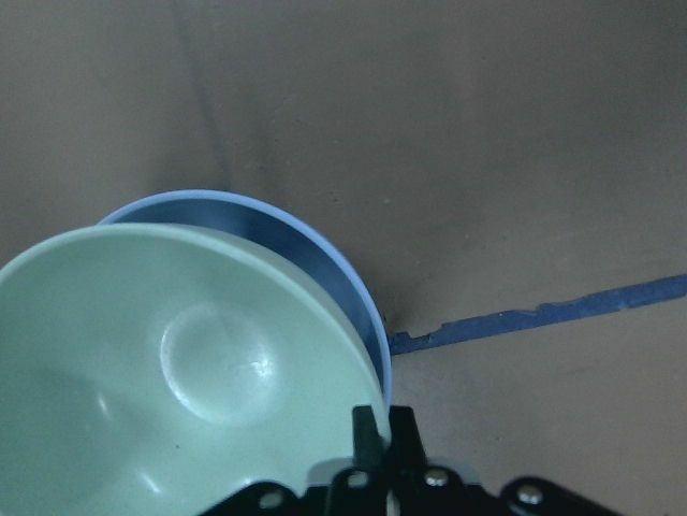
what's the in-plane offset to the blue bowl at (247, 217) from the tool tip's line
a: right 5.5cm; down 7.1cm
b: left 5.5cm; up 7.1cm
c: right 5.5cm; up 7.1cm
d: left 5.5cm; down 7.1cm
-> b: left 5.5cm; up 7.1cm
Please estimate how far the blue bowl lies ahead of the gripper tips along its pointing axis.
a: 17.7cm
b: 10.4cm
c: 6.1cm
d: 3.6cm
-> c: 6.1cm
